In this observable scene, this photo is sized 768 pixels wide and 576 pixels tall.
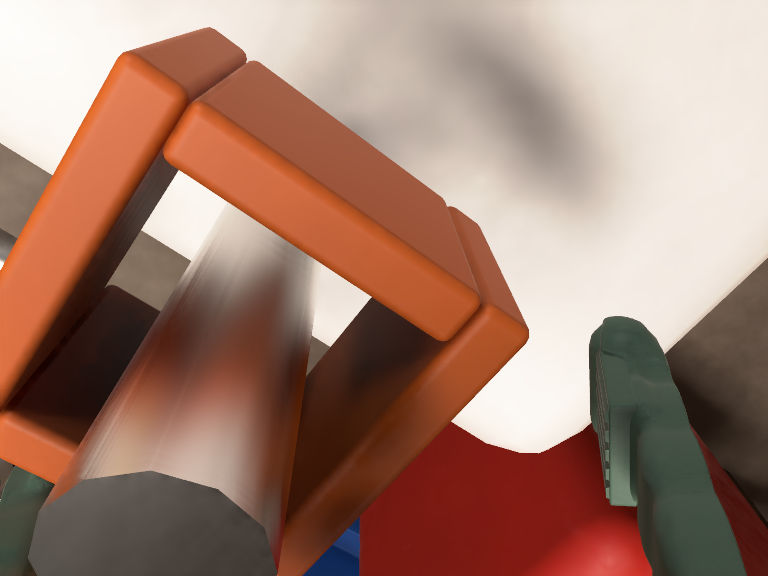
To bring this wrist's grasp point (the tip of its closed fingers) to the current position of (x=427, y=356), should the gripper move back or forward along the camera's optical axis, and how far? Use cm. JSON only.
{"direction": "back", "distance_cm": 7.0}

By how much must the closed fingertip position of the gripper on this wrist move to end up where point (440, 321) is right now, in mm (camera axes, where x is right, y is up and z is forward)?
(17, 26, -77)

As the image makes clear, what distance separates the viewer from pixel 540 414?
296 millimetres

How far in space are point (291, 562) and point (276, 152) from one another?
0.246 ft

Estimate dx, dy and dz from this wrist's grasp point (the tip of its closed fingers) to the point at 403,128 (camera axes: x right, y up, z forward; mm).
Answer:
(16, 90, 64)

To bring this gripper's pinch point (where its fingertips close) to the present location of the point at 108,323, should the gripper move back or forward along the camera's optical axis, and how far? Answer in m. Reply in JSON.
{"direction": "back", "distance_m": 0.040}

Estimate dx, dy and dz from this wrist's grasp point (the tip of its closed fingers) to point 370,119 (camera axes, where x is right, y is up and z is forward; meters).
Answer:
(0.003, 0.092, 0.062)

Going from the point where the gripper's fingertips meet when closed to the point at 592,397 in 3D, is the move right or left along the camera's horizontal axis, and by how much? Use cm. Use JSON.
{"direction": "right", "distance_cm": 6.2}

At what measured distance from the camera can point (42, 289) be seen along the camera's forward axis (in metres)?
0.093

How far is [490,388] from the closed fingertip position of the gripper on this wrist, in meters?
0.129

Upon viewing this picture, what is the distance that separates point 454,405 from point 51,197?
2.61 inches

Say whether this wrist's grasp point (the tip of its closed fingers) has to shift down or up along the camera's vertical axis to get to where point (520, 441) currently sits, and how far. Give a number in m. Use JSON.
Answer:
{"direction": "down", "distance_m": 0.043}

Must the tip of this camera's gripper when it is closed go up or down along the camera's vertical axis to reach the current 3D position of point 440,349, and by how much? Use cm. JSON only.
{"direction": "up", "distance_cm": 2.1}

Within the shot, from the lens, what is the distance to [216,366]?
8.2cm

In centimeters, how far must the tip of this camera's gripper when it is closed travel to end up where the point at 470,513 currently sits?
75.0

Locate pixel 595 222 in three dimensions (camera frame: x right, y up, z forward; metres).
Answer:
(0.084, 0.026, 0.256)

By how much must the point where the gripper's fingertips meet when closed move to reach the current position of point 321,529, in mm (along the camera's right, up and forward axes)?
(-3, -12, -60)

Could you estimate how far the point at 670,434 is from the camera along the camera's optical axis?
4.85 inches

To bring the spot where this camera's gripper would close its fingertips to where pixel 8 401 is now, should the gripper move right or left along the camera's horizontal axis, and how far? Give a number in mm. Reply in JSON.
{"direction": "left", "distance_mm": 53}

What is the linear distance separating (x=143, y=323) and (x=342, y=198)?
7.3cm
